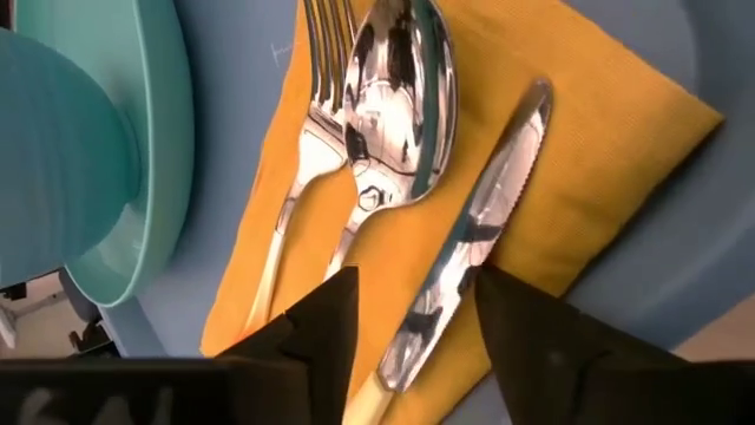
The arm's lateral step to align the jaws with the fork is 2.5 centimeters left.
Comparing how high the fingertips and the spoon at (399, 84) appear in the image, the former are lower.
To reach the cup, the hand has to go left.
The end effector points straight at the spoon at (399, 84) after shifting 0.5 centimeters left and 5.3 centimeters up.
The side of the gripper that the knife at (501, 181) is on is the right.
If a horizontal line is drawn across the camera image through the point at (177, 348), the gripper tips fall above it.
